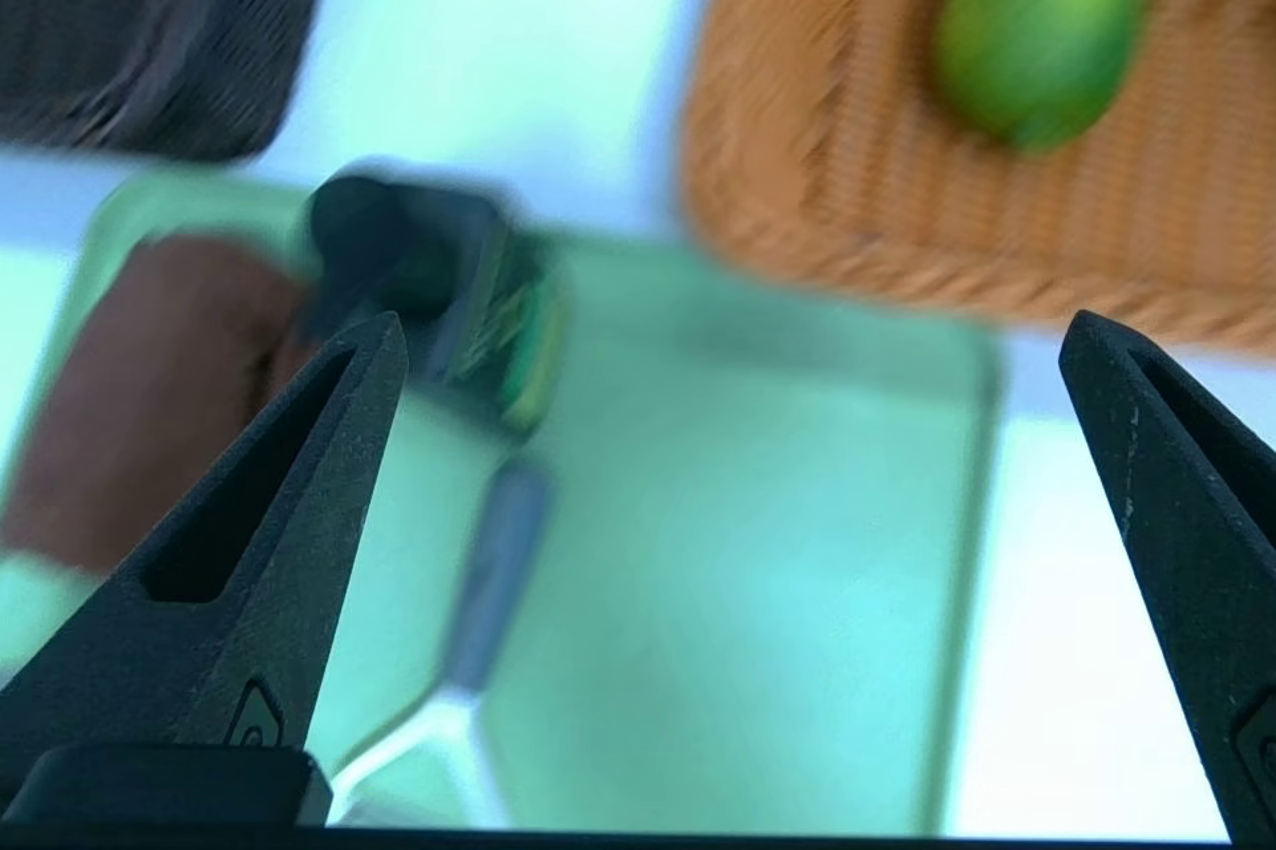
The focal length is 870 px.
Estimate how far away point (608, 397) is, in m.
0.337
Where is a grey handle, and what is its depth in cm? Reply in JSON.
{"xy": [517, 500], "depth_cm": 31.2}
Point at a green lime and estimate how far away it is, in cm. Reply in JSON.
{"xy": [1036, 31], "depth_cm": 27.5}
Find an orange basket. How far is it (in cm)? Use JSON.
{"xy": [1189, 223], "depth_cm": 31.1}
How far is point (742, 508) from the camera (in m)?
0.320
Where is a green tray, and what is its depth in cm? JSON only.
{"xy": [722, 695], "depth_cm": 30.4}
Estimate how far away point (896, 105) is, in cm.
33.8
